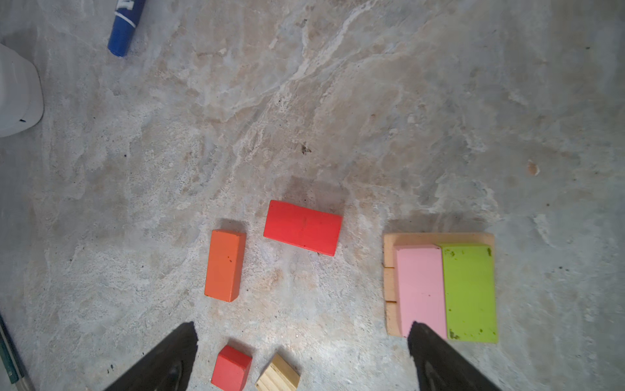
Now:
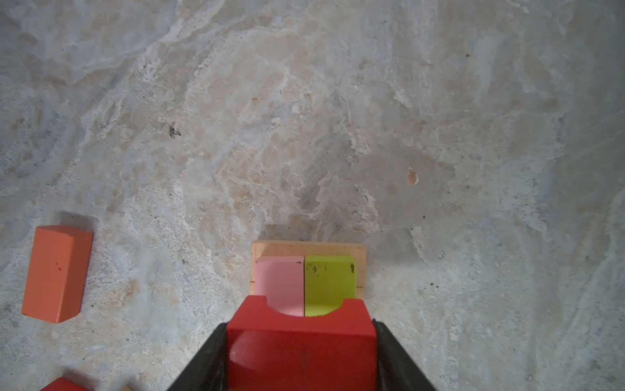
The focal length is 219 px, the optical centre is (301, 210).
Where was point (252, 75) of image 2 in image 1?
[369, 95]
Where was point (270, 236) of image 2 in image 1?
[393, 229]
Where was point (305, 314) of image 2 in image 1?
[445, 294]
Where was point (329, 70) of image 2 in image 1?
[440, 81]
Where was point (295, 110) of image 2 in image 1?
[410, 120]
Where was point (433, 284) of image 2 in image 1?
[562, 268]
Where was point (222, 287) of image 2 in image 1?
[353, 273]
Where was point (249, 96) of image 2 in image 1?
[367, 113]
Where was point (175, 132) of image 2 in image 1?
[306, 150]
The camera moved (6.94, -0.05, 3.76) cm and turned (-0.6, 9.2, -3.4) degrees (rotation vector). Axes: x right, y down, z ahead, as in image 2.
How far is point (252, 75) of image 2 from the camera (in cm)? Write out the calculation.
Match in image 1: (369, 95)
Lens distortion: small, but non-square pixels can throw off triangulation
Depth ~ 15.9 cm
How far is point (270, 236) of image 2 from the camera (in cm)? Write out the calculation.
Match in image 1: (393, 229)
Lens distortion: small
With the camera's turn undone = (393, 229) rotated by (0.6, -9.2, 3.4) degrees = (353, 230)
Parallax in x = 353 - 270 = 83 px
Pixels from centre = 353 - 301 = 52 px
Depth = (focal length * move right - pixels from centre * move ahead) / parallax = (219 * 6.94 - 52 * 3.76) / 83 = (1519.86 - 195.52) / 83 = 1324.34 / 83 = 16.0 cm
